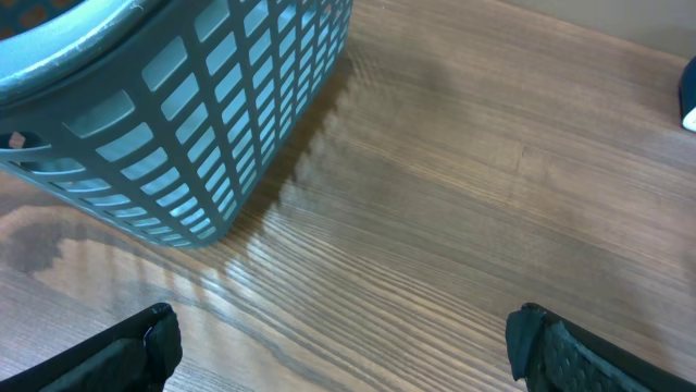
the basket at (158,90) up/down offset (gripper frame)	4.5cm up
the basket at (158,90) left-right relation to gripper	Left
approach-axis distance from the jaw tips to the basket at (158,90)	9.7cm
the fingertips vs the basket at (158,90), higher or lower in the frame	Lower
